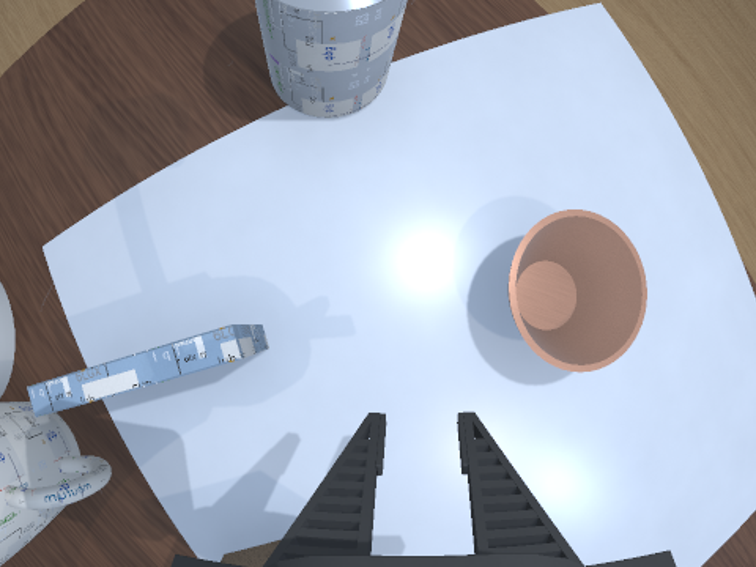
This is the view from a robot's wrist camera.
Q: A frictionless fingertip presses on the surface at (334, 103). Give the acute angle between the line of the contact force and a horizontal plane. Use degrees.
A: 0 deg
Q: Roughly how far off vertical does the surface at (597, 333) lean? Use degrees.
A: 22 deg
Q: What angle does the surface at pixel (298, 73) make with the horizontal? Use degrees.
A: 90 deg
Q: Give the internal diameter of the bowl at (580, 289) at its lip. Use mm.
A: 79 millimetres
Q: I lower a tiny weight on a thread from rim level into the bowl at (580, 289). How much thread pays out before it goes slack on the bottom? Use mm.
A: 45 millimetres
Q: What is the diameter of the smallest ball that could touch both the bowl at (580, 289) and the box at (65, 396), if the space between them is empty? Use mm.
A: 123 millimetres
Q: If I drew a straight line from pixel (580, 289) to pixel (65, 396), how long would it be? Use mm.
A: 282 millimetres
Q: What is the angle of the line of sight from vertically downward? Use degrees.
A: 7 deg
